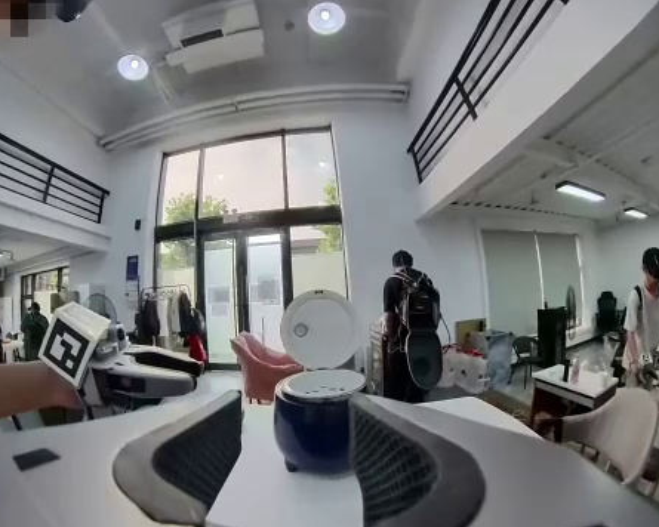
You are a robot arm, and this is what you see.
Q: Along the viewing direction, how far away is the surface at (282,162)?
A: 3.82 metres
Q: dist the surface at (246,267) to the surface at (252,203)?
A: 1.11 metres
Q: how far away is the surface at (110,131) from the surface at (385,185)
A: 5.57 metres
